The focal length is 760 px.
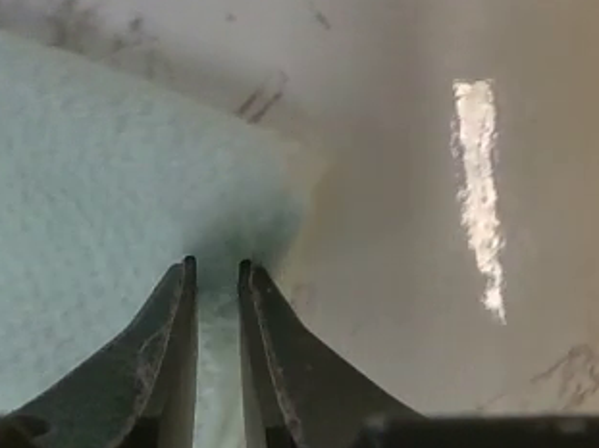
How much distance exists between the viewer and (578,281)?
0.151m

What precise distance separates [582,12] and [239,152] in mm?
67

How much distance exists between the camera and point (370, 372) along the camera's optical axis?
16.0 cm

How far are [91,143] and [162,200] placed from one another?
1.8 cm

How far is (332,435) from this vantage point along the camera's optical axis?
0.241 ft

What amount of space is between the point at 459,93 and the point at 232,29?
0.044m

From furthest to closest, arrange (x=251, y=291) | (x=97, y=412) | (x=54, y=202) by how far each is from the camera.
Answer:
(x=54, y=202) → (x=251, y=291) → (x=97, y=412)

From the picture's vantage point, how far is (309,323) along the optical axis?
15.8cm

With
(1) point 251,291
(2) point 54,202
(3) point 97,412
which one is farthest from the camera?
(2) point 54,202

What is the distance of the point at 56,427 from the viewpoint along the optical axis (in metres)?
0.073

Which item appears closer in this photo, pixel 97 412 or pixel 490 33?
pixel 97 412

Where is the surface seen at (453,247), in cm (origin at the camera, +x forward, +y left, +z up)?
(15.1, -3.0, -0.4)

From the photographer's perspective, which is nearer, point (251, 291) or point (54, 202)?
point (251, 291)

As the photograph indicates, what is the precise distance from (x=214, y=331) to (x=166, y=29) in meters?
0.062

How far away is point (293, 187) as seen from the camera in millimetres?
148

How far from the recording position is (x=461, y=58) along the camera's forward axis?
0.458ft

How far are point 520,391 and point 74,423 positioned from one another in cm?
10.8

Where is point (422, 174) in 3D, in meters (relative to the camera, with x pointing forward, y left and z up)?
(0.147, -0.023, 0.010)

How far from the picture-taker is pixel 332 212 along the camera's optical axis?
151 mm

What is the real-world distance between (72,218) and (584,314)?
0.103 m

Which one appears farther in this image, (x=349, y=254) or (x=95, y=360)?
(x=349, y=254)

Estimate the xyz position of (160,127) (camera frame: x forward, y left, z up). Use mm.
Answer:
(145, 27, 19)

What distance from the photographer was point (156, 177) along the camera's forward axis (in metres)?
0.147
